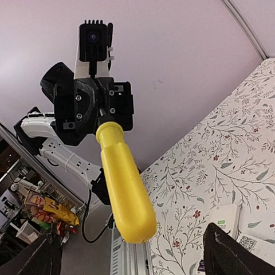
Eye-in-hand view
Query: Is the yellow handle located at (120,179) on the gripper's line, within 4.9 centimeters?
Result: yes
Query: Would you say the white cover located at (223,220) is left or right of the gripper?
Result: right
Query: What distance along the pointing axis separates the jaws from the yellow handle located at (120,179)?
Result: about 0.8 centimeters
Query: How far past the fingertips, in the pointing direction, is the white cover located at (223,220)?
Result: about 14.3 centimeters
